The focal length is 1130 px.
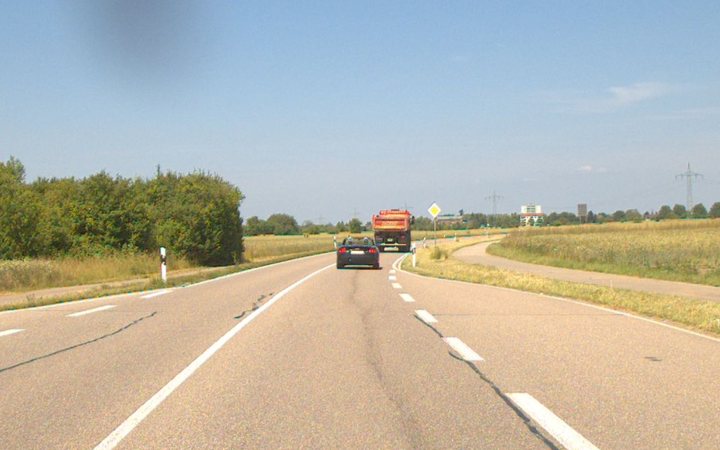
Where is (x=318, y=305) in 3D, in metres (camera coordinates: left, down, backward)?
(0.90, 1.63, -24.15)

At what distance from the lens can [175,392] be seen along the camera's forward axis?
1078 cm

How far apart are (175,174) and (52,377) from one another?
66.0 m

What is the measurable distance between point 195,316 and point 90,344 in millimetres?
5125

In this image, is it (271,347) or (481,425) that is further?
(271,347)

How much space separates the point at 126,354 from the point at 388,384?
4.15m

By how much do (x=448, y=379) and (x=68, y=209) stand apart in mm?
52968

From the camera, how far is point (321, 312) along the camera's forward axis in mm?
21817

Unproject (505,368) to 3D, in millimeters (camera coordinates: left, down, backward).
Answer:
(-1681, 1584, -13076)

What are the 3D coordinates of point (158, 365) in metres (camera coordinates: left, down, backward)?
(2.31, 1.53, -12.88)

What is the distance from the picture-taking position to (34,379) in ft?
38.0

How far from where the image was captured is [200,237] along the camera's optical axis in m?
69.8

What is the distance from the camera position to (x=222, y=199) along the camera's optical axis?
73.8 metres

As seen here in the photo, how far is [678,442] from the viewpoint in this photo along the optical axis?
845 centimetres

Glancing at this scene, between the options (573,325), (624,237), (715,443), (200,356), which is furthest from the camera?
(624,237)

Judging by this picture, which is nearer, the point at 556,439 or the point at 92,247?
the point at 556,439

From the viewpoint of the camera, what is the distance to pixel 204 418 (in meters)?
9.33

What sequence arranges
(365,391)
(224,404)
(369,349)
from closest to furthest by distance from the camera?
(224,404) → (365,391) → (369,349)

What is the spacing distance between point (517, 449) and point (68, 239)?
5358cm

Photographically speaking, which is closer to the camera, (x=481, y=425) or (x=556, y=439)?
(x=556, y=439)

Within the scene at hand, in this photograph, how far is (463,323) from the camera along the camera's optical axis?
19355 mm

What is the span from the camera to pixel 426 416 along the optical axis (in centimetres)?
955

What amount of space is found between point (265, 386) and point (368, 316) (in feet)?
31.8
